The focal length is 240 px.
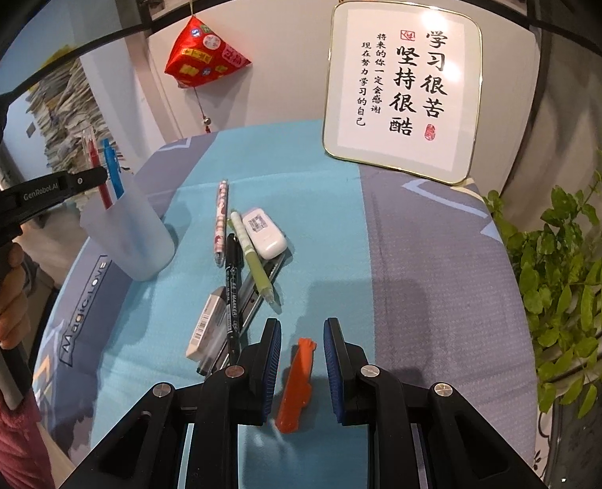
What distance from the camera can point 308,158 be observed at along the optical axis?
12.48 inches

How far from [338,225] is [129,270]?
0.22 m

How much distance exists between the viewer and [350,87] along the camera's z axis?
0.26 m

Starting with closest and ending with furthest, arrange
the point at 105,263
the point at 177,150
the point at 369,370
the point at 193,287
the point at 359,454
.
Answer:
1. the point at 369,370
2. the point at 359,454
3. the point at 193,287
4. the point at 105,263
5. the point at 177,150

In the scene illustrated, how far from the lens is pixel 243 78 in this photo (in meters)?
0.52

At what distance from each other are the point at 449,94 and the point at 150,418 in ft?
1.16

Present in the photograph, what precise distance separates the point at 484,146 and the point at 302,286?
0.71 metres

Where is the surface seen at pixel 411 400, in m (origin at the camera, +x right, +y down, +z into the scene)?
(0.037, 0.052, 0.064)

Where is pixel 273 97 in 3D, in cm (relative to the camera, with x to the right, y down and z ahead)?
(-7.3, -38.9, 55.6)

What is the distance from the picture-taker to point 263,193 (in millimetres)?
280

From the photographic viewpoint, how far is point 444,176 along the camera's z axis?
25.1cm

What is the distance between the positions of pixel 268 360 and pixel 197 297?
144mm

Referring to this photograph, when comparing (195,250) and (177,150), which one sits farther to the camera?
(177,150)

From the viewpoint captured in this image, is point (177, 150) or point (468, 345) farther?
point (177, 150)

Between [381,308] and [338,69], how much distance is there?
0.28 m

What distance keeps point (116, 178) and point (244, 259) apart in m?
0.14

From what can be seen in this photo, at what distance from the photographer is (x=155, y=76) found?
0.50m

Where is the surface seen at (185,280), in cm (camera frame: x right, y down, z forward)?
(-11.1, 3.4, 21.5)

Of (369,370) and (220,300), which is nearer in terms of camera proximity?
(369,370)

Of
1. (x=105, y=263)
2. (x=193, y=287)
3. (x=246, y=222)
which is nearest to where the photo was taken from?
(x=193, y=287)

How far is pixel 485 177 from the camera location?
23.55 inches

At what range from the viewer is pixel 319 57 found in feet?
1.49

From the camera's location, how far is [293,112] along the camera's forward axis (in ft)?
1.92
